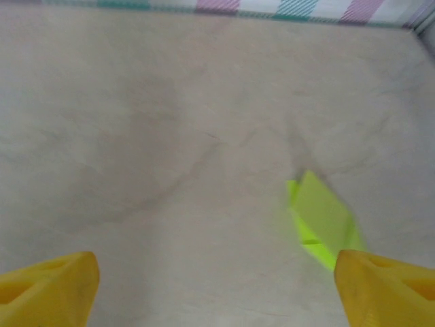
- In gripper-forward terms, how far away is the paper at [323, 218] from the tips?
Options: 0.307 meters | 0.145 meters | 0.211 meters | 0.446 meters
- 0.211 meters
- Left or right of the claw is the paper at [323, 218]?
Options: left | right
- right
